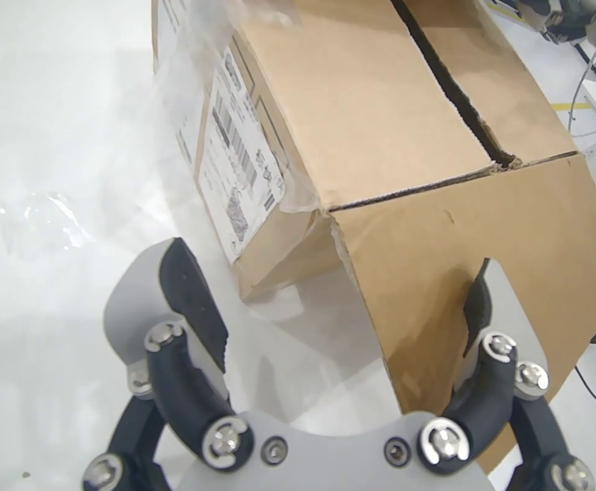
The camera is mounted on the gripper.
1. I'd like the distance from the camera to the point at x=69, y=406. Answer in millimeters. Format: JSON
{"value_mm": 181}
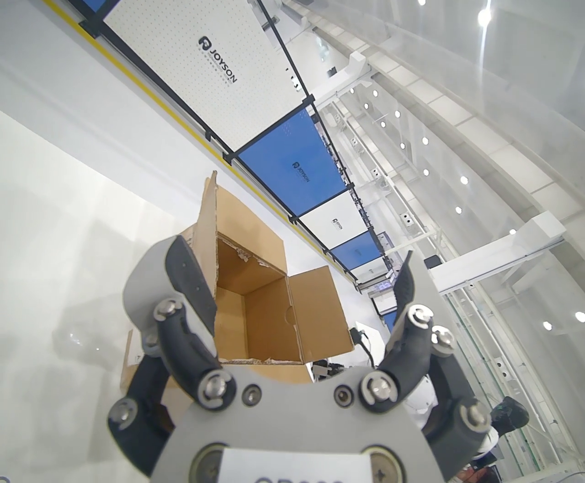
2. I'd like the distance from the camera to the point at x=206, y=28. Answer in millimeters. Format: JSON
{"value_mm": 1644}
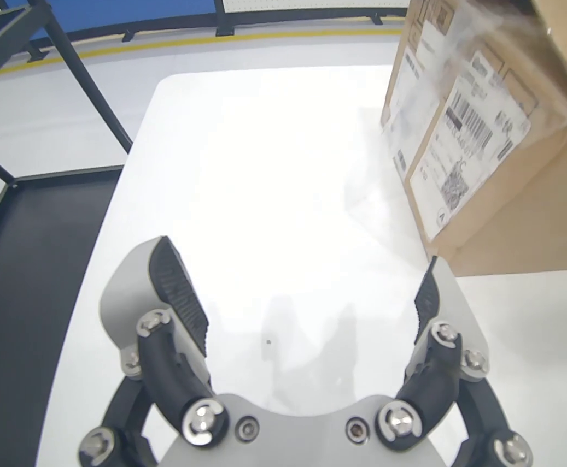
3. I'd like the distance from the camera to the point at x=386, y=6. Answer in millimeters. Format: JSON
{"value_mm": 1958}
